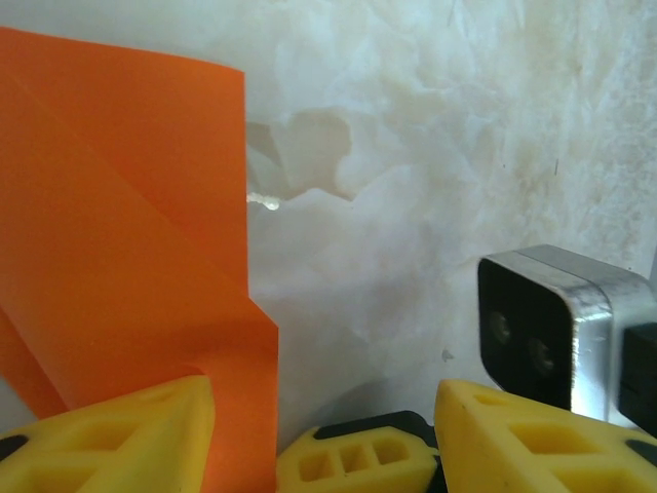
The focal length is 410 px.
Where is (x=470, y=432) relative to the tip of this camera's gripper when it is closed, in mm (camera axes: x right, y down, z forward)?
(27, -1, -20)

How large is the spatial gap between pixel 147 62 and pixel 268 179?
0.139 ft

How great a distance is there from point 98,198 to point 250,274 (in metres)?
0.048

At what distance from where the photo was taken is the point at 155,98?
0.080m

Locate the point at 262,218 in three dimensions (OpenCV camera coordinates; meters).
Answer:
(-0.017, -0.009, 0.113)

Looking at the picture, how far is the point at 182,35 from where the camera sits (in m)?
0.090

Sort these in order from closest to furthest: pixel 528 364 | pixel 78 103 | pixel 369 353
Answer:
pixel 78 103, pixel 528 364, pixel 369 353

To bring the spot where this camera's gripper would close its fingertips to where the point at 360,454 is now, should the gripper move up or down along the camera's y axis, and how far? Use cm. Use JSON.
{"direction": "down", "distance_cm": 2.5}

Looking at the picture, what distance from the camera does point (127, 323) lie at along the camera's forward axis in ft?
0.266

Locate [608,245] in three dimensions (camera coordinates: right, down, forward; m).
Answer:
(0.258, -0.004, 0.360)

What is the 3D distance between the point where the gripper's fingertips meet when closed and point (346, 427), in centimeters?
4.2

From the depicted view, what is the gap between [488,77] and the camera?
0.178 m

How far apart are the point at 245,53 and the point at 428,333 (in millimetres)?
137

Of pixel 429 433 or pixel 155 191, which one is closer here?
pixel 155 191

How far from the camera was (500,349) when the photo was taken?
0.112 m

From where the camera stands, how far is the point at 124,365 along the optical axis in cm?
8.3

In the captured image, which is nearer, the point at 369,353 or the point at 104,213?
the point at 104,213

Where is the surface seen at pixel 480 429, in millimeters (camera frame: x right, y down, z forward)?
(27, 31, 69)

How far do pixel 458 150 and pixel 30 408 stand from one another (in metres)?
0.167

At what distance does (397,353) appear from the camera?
169mm

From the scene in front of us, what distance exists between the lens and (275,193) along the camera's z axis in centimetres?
11.4

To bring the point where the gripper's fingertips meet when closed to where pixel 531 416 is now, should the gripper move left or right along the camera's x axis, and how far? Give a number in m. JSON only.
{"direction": "right", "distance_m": 0.037}

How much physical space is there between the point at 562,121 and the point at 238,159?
22.8 centimetres

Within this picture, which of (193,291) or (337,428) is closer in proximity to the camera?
(193,291)

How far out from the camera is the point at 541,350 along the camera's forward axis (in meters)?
0.094

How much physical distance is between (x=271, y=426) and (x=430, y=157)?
11.4 cm

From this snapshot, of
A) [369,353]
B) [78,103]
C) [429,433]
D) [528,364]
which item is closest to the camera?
[78,103]
